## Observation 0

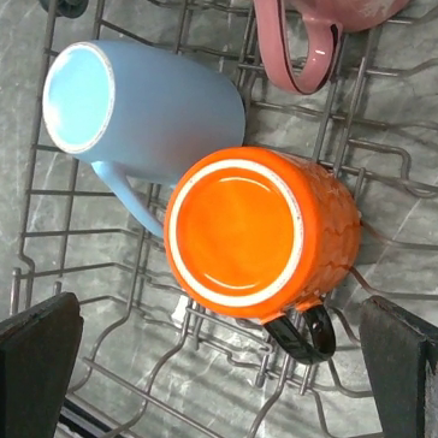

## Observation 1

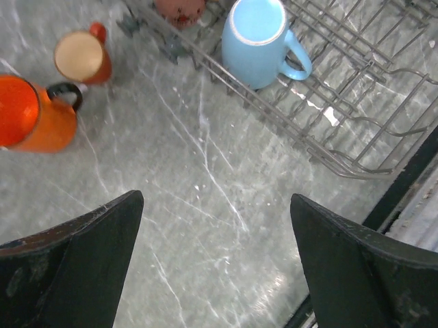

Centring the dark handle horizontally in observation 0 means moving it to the left.
